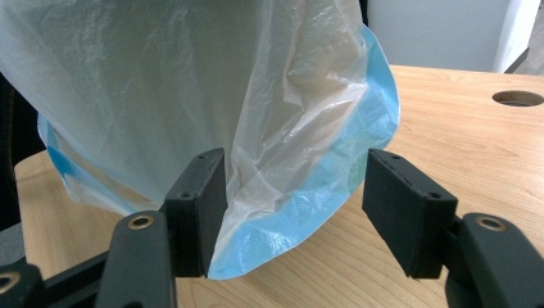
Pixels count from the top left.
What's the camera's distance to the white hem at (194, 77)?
Approximately 139 millimetres.

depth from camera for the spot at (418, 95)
The camera is 394 millimetres from the spot at (418, 95).

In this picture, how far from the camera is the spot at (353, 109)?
Looks like 150 millimetres.

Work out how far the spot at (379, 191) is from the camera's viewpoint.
Looks like 91 millimetres.

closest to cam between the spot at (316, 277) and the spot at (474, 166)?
Looks like the spot at (316, 277).

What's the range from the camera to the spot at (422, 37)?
1626 millimetres from the camera.

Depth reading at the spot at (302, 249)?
It's roughly 213 millimetres from the lens.

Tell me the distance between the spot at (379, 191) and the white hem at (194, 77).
Best guess: 101 millimetres.

